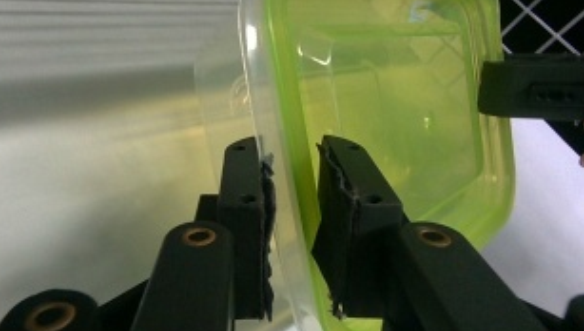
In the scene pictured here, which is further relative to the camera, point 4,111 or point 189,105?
point 189,105

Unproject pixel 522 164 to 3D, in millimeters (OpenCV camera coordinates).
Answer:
(191, -1, 364)

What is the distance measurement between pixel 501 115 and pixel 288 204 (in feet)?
0.468

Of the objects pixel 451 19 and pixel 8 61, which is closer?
pixel 8 61

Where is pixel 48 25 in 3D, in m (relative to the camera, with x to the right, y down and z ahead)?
(-0.099, -0.057, 0.158)

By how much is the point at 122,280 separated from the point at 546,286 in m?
0.262

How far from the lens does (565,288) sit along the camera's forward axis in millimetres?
283

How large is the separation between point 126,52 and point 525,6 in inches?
10.55

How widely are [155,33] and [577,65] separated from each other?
18.3 centimetres

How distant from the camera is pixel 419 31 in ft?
0.595

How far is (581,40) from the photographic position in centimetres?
28.2

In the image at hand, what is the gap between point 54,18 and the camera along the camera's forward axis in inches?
6.39

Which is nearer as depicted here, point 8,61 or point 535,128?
point 8,61

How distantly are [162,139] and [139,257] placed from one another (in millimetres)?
50

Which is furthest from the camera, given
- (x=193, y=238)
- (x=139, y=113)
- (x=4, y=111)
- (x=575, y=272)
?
(x=575, y=272)

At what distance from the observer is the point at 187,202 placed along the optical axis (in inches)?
5.79

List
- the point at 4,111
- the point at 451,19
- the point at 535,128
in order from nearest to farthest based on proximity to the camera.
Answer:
the point at 4,111 < the point at 451,19 < the point at 535,128

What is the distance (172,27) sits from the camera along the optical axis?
20.0 centimetres

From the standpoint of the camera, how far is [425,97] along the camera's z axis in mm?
192

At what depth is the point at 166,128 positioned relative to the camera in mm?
161

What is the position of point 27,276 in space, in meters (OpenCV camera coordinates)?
(-0.072, 0.030, 0.106)

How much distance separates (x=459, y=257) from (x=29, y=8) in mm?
180

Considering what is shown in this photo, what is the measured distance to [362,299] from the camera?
83 mm
